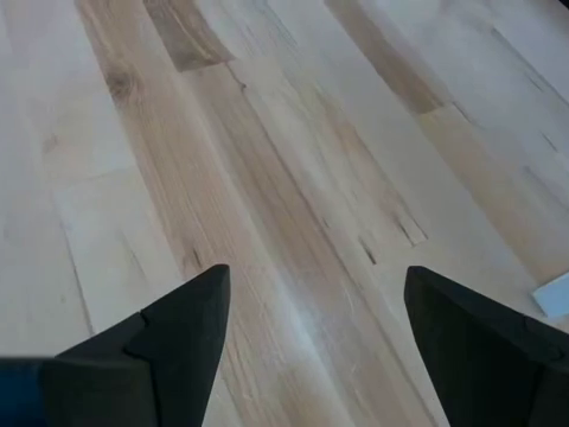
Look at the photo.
Work out how far the surface at (168, 148) is from the camera's viewpoint.
a) 21.7 centimeters
b) 101.7 centimeters
c) 46.9 centimeters
a)
Estimate the camera's range to the surface at (200, 127).
a) 39.3 centimeters
b) 13.1 centimeters
c) 22.7 centimeters
d) 68.0 centimeters
c)
Relative to the camera, is the surface at (288, 276) farther off than the surface at (183, 50)?
a) Yes
b) No
b)
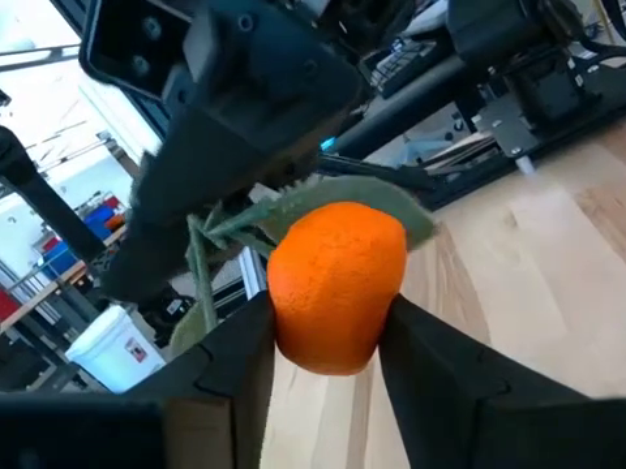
Work out how far the surface at (290, 111) is from the camera's viewpoint.
a) 21.4 centimeters
b) 8.3 centimeters
c) 13.3 centimeters
d) 5.1 centimeters
c)
Estimate the camera's range to the surface at (618, 336).
a) 36.4 centimeters
b) 22.9 centimeters
b)
Relative to the camera, is the surface at (309, 261) farther off than the surface at (374, 413)?
a) Yes
b) No
b)
